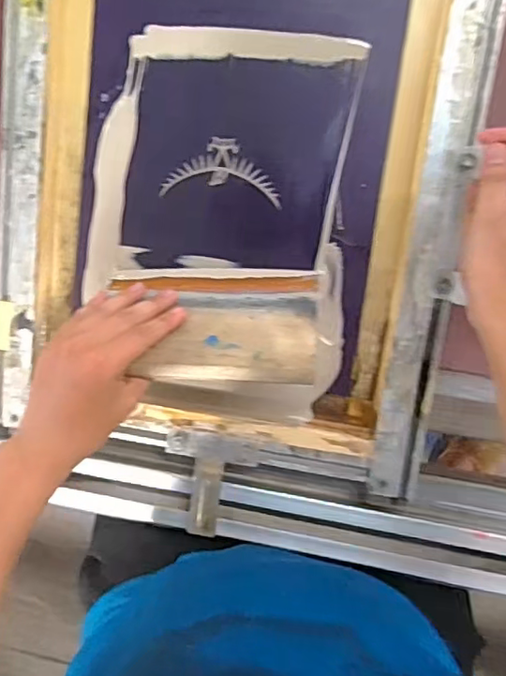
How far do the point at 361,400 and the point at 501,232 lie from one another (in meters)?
0.19

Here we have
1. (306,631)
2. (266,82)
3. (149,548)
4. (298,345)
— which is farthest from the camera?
(149,548)

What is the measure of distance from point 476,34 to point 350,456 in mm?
343

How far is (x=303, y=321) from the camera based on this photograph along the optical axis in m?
0.45

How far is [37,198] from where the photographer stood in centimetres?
49.4

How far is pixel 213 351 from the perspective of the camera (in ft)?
1.42

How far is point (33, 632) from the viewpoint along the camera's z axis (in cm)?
128.9

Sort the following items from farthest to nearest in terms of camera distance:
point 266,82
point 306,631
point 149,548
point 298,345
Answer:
1. point 149,548
2. point 266,82
3. point 298,345
4. point 306,631

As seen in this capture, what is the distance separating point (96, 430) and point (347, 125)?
1.033 ft

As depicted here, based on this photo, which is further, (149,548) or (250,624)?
(149,548)

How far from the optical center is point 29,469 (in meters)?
0.39

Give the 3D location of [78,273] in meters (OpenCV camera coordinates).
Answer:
(-0.165, -0.062, 0.528)

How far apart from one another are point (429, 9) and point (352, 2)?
0.06 metres

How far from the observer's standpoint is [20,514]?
0.38 m

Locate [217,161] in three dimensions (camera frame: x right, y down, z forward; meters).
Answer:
(-0.032, -0.154, 0.498)

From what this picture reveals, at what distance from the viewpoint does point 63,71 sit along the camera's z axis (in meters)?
0.49

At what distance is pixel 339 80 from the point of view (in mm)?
475

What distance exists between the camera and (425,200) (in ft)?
1.54

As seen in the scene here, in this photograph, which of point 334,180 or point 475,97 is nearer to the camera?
point 475,97

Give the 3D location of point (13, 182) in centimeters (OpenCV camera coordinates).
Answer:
(-21.4, -14.0, 49.2)

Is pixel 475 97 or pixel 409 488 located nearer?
pixel 475 97

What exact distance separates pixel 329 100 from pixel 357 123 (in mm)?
29

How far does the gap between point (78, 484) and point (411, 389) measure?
0.32 m
